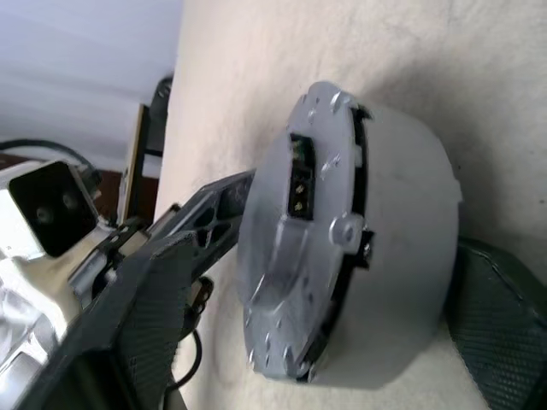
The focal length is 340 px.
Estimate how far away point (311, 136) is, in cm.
9.8
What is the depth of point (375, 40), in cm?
13.2
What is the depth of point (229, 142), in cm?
27.5
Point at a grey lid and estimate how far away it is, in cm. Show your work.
Pixel: (289, 256)
Edge pixels: (265, 374), (337, 87)
Apparent span = √((337 - 265)² + (374 - 87)²) = 296 px
Real span ≈ 8.2 cm
Distance = focal length · real span / apparent span = 340 · 8.2 / 296 = 9.4 cm
